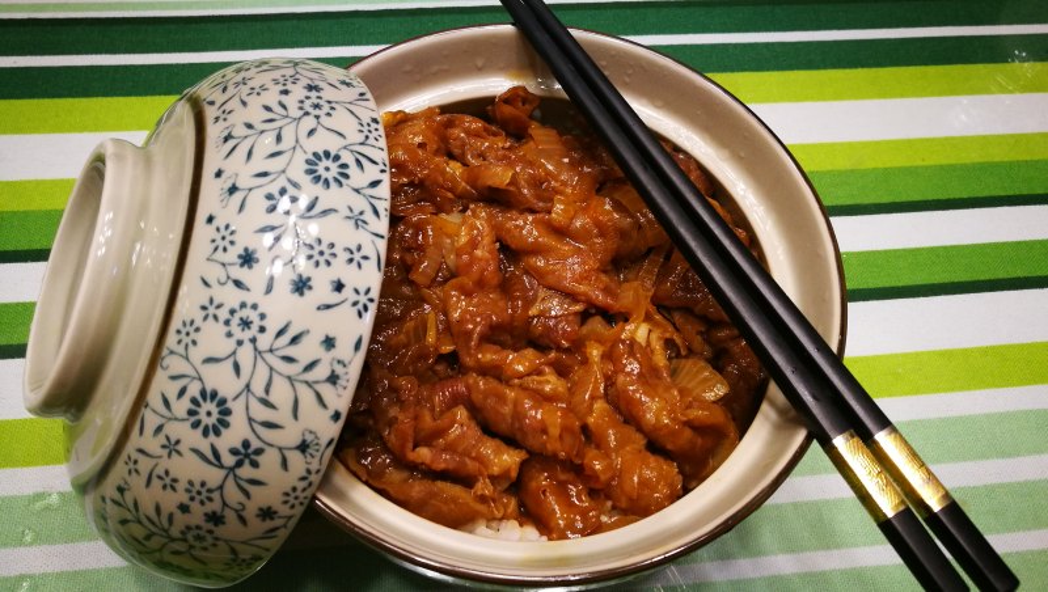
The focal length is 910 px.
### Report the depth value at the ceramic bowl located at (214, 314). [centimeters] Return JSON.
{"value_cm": 23.6}

